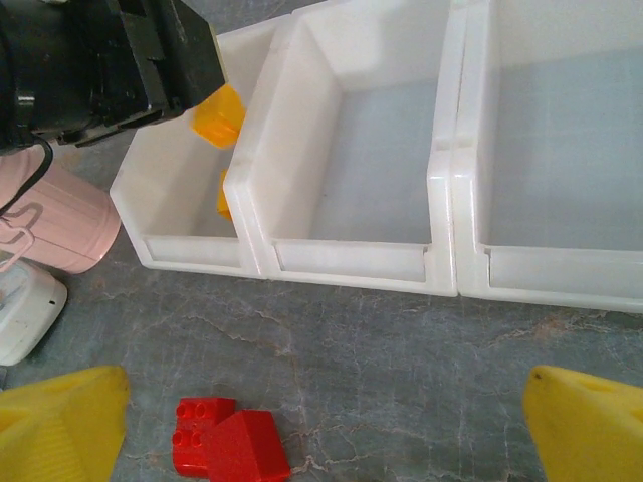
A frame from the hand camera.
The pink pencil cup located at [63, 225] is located 0.353 meters from the end effector's fingertips.
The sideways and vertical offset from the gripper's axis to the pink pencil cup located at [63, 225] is 0.237 meters to the left and 0.071 meters down.
